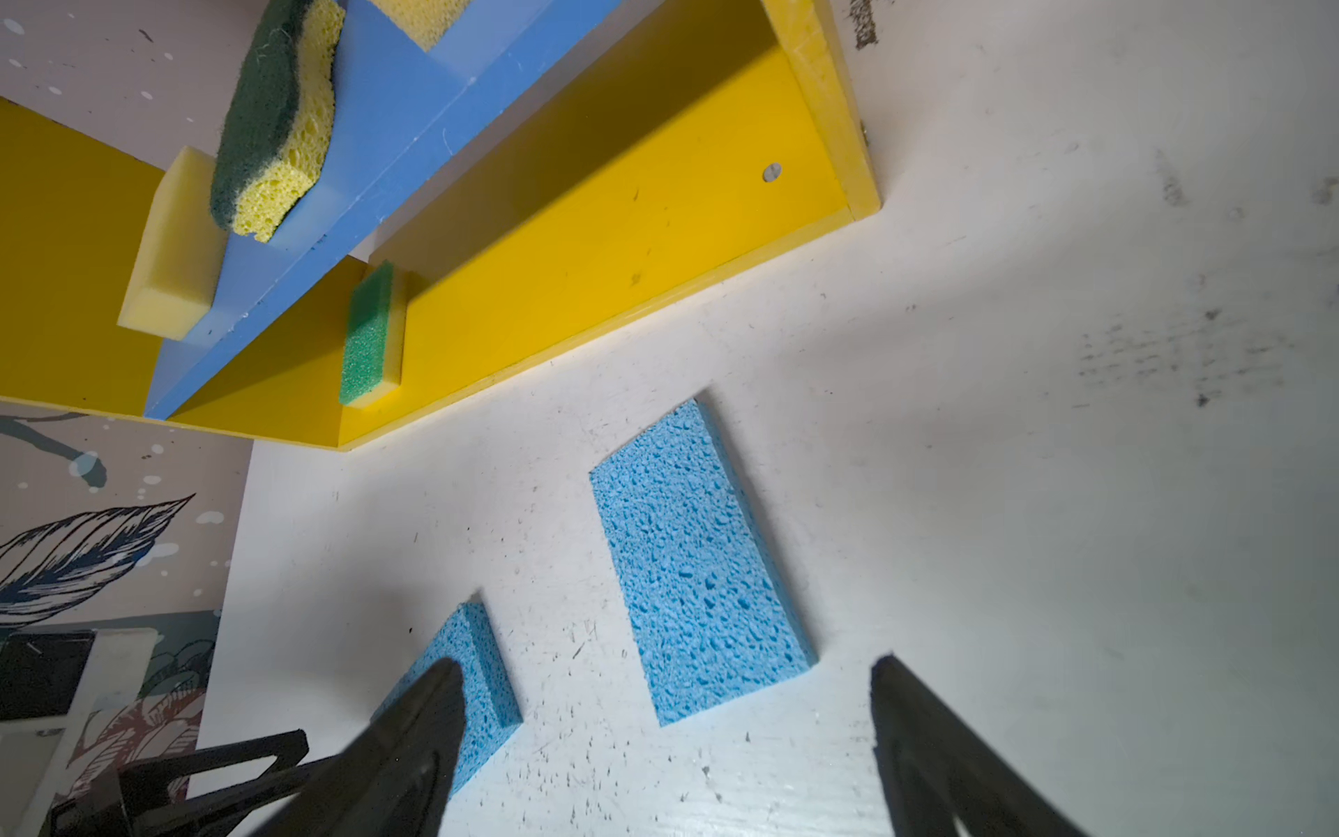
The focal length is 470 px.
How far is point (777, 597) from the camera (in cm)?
18.9
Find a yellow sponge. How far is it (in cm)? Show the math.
Position in the image: (178, 263)
Opposite edges: (157, 335), (209, 156)
Span in the image = sqrt((209 - 157)^2 + (335 - 156)^2) = 186 px
Actual span: about 11.4 cm
Distance from the camera = focal length * actual span / span in the image = 470 * 11.4 / 186 = 28.8 cm
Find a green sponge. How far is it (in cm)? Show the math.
Position in the image: (374, 341)
Opposite edges: (368, 405), (383, 262)
Span in the image = sqrt((383 - 368)^2 + (405 - 262)^2) = 144 px
Actual span: about 12.4 cm
Distance from the camera = focal length * actual span / span in the image = 470 * 12.4 / 144 = 40.5 cm
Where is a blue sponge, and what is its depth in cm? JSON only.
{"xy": [718, 632], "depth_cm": 19.9}
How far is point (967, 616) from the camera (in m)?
0.164
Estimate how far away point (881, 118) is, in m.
0.220
